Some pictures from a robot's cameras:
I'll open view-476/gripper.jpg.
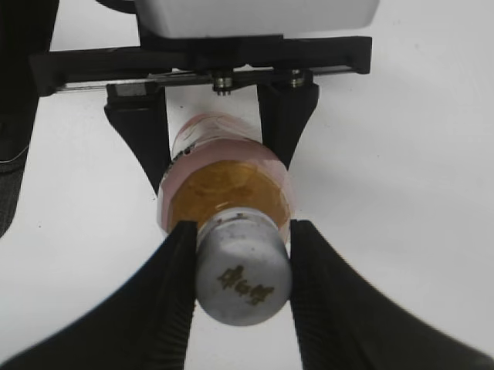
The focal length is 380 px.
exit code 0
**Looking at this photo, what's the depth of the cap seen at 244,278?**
0.104 meters

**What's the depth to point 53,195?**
0.308 meters

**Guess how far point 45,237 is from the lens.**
0.312 meters

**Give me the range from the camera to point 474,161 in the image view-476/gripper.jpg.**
0.366 meters

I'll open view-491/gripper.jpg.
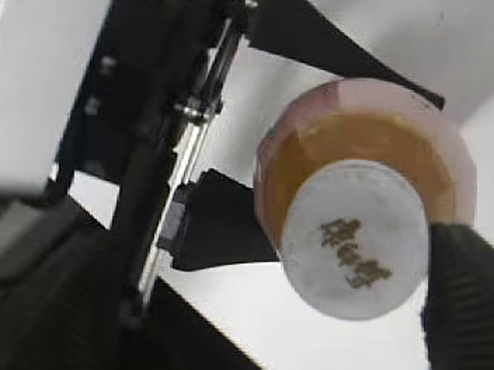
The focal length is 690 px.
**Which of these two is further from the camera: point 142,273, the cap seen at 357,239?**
Point 142,273

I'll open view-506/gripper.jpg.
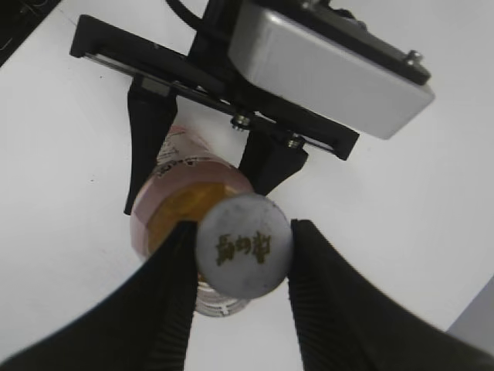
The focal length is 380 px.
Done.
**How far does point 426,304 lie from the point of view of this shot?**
0.456 meters

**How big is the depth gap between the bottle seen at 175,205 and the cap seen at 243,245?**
0.049 meters

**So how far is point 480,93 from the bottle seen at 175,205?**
0.407 meters

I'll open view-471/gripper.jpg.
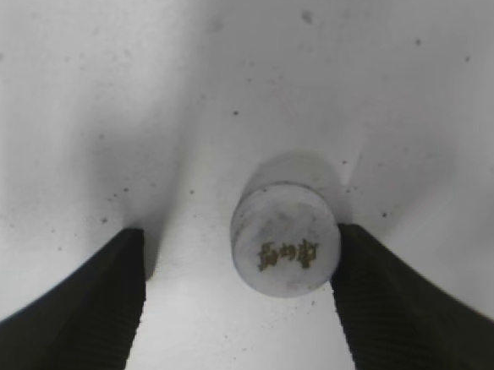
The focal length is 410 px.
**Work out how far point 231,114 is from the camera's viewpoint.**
0.105 meters

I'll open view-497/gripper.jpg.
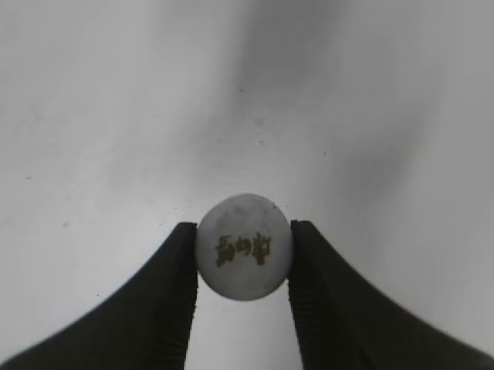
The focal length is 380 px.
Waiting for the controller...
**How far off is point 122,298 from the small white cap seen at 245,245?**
0.035 meters

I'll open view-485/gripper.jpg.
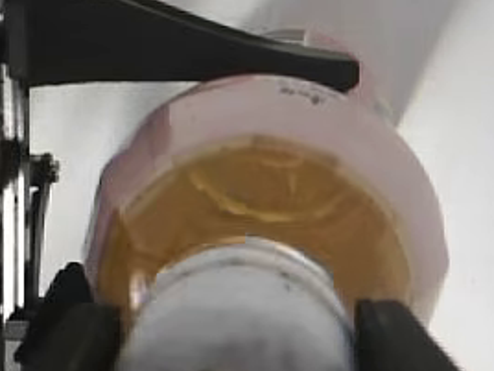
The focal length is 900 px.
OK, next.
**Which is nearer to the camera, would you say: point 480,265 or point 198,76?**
Point 198,76

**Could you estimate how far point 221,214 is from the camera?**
0.133 meters

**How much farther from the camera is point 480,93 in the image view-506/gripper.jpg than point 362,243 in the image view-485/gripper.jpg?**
0.284 meters

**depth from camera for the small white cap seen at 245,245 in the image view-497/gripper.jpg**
0.101 meters

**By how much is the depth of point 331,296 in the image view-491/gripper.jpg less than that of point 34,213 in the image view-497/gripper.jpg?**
0.054 meters

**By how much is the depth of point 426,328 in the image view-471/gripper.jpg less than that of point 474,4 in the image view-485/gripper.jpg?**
0.223 meters

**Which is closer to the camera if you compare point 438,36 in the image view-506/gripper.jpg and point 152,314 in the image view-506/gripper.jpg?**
Point 152,314 in the image view-506/gripper.jpg

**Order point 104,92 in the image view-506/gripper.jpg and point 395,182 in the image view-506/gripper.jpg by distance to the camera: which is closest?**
Point 104,92 in the image view-506/gripper.jpg

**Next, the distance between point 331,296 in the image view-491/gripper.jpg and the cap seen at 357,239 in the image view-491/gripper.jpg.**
0.012 meters

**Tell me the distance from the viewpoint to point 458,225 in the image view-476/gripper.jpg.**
0.373 meters

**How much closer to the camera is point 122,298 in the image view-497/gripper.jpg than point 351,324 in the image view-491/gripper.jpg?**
0.288 meters

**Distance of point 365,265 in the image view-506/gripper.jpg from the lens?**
0.416 meters

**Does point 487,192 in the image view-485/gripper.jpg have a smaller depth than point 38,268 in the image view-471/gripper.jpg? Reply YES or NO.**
NO

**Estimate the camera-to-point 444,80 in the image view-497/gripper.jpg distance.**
0.180 meters

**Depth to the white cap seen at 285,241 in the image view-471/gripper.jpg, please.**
0.106 meters

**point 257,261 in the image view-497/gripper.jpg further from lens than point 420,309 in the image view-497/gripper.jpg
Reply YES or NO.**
NO

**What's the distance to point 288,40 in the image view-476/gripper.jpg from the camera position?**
0.167 meters

